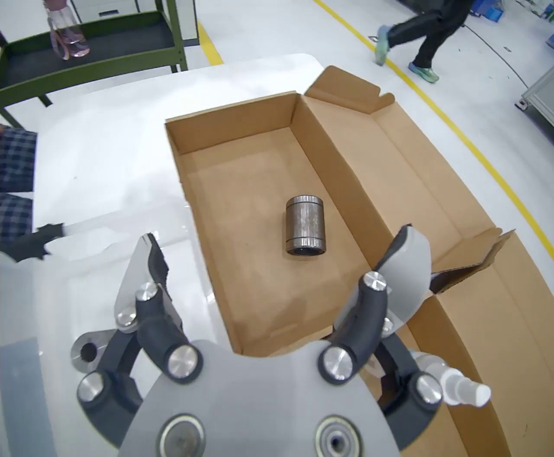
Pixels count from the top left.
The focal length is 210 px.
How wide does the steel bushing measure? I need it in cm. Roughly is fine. 5 cm
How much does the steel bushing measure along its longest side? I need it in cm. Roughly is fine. 8 cm
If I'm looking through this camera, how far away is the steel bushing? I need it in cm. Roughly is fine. 25 cm
